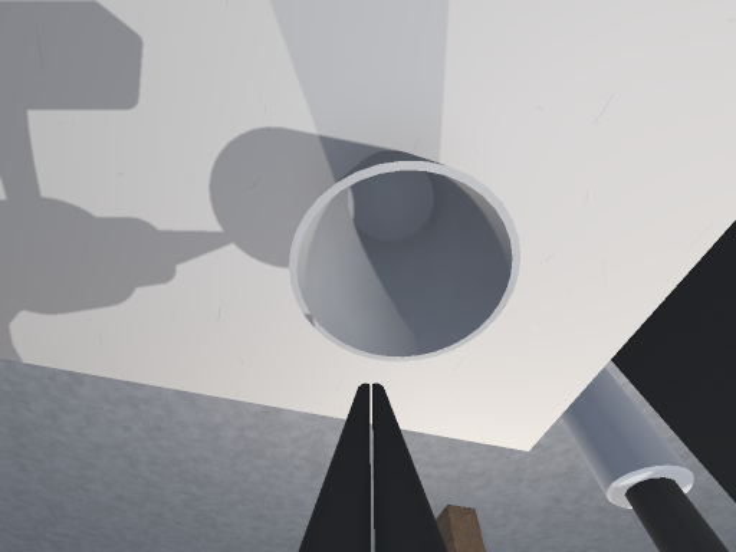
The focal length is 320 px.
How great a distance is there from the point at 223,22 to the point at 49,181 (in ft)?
0.52

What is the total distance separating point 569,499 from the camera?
5.672 feet

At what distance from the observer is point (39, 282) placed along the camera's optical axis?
25.2 cm

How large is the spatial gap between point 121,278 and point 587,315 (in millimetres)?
372

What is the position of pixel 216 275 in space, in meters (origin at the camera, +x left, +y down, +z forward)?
(0.116, -0.001, 0.247)

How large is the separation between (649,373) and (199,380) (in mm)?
655

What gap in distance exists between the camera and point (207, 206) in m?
0.22

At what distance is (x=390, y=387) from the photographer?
0.31 metres

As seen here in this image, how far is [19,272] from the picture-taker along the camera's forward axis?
0.25 m

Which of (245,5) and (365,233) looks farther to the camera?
(365,233)

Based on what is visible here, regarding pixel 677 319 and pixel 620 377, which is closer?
pixel 677 319

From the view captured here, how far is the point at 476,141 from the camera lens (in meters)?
0.20

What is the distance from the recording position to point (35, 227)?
0.750 feet

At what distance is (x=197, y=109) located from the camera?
19.0cm

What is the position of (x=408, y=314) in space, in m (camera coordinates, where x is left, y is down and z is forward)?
(-0.021, 0.020, 0.169)

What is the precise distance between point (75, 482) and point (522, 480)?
2324 millimetres

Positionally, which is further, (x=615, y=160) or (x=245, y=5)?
(x=615, y=160)

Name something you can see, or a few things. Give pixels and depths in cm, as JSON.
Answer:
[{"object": "cup", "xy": [404, 259], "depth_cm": 20.7}]
